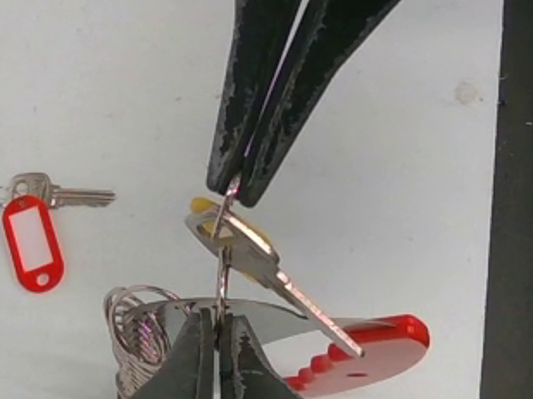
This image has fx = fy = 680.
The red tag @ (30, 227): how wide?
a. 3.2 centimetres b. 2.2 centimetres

b

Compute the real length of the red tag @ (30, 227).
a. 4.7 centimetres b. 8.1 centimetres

a

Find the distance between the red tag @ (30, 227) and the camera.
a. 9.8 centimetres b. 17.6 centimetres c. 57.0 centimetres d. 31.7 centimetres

d

